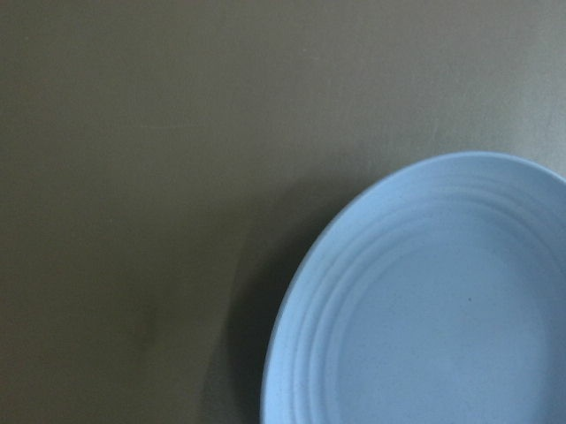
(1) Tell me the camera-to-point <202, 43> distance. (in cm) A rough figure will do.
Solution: 19cm
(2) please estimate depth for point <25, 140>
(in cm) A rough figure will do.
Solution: 17cm
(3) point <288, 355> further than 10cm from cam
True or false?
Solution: True
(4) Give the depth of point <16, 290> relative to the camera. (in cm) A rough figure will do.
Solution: 16cm
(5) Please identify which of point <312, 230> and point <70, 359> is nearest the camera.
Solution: Point <70, 359>
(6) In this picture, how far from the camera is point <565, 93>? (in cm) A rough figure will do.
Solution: 25cm
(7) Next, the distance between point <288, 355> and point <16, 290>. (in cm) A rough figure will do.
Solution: 11cm
